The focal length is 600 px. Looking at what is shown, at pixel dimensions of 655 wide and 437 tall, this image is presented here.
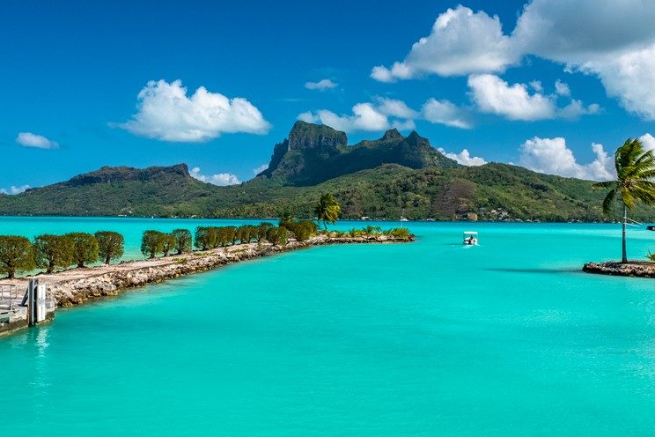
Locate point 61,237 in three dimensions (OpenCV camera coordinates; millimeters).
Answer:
(-17244, 1265, 39634)

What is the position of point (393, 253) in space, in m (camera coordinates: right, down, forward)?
(8.41, 4.50, 77.11)

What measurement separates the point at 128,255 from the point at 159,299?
33.8 metres

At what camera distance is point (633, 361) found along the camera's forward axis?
1853 centimetres

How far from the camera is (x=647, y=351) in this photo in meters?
20.0

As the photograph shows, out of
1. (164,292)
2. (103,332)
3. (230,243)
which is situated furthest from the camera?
(230,243)

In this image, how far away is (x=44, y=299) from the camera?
80.6 feet

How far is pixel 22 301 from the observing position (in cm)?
2490

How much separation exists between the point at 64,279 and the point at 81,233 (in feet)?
34.0

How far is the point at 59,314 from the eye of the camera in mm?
26768

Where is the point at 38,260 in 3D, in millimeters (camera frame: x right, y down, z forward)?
(-18040, 2647, 38154)

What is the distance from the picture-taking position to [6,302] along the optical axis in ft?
81.2

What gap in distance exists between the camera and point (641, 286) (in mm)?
39519

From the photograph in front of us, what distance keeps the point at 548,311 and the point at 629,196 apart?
24.4 meters

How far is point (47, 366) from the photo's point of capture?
17383 millimetres

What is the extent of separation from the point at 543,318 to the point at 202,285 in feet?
70.5

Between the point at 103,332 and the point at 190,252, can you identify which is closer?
the point at 103,332

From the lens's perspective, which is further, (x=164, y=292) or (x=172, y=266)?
(x=172, y=266)

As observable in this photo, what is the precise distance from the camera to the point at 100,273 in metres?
38.7

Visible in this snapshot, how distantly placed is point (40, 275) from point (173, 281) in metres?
8.18

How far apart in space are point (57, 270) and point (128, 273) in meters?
6.78

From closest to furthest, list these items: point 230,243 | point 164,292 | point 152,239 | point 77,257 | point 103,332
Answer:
1. point 103,332
2. point 164,292
3. point 77,257
4. point 152,239
5. point 230,243

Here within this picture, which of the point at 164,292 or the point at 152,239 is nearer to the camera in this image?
the point at 164,292
